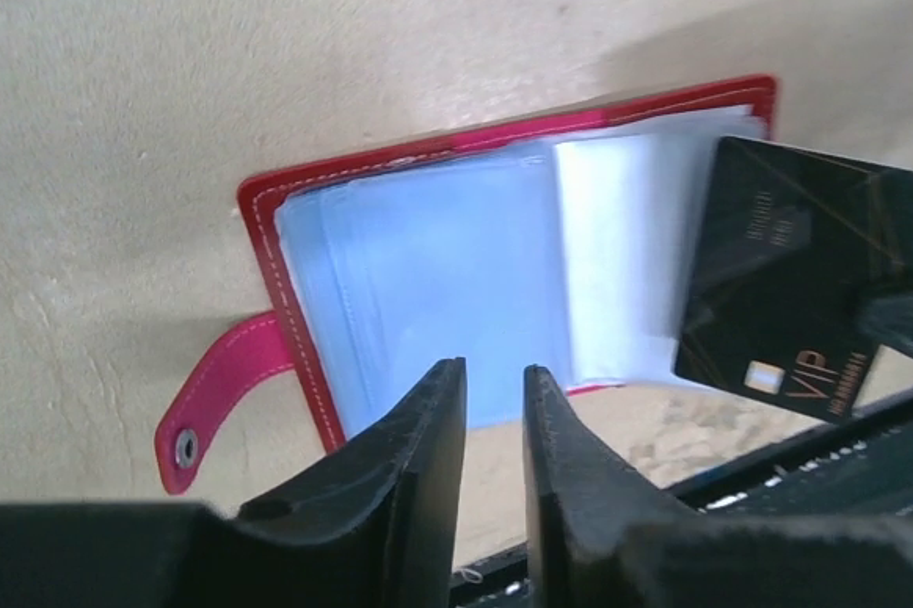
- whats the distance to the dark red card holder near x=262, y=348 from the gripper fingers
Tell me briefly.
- 8.4 cm from the fingertips.
